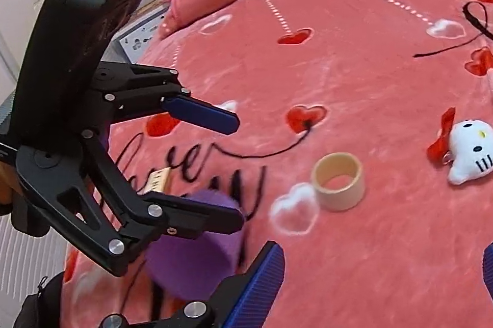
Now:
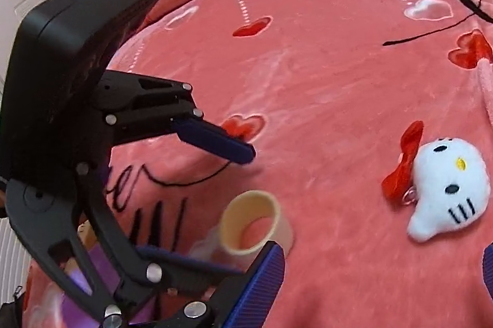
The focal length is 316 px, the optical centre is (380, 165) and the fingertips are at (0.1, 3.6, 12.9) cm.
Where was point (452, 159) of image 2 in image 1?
[476, 131]
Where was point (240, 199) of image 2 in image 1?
[326, 159]
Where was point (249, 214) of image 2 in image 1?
[337, 167]
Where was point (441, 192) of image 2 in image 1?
[471, 150]
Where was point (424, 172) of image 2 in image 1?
[458, 139]
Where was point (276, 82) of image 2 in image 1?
[330, 81]
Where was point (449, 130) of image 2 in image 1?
[471, 116]
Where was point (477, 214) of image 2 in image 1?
out of view
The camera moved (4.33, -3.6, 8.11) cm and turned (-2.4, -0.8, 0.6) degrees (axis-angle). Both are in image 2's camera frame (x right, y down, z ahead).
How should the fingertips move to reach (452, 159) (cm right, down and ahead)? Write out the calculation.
In image 1: (476, 131)
Lens distortion: small
Corrected for the turn = (476, 131) rotated by (2.4, 0.8, -0.6) degrees = (481, 116)
Disparity in y = 116 - 159 = -43 px
Pixels from centre = 116 - 165 = -49 px
Depth = (focal length * move down - pixels from centre * move ahead) / disparity = (316 * (-3.6) - (-49) * 8.11) / (-43) = (-1137.6 - (-397.39)) / (-43) = -740.21 / (-43) = 17.2 cm
Right of the camera = (x - centre x) * depth / focal length = (452 - 380) * 17.2 / 316 = 3.9 cm
Down from the camera = (y - centre y) * depth / focal length = (159 - 165) * 17.2 / 316 = -0.3 cm
From the fingertips = (right, down, depth) - fingertips = (3.9, -0.3, 17.2) - (0.1, 3.6, 12.9) = (3.8, -3.9, 4.3) cm
Would closing now pinch that exact spot? no
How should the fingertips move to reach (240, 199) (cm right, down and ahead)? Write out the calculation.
In image 1: (326, 159)
Lens distortion: too large to triangulate
Depth by eye ~ 17.5 cm
Right of the camera ~ -8.3 cm
Down from the camera ~ 2.0 cm
From the fingertips = (right, down, depth) - fingertips = (-8.3, 2.0, 17.5) - (0.1, 3.6, 12.9) = (-8.4, -1.6, 4.6) cm
Would closing now pinch that exact spot? no
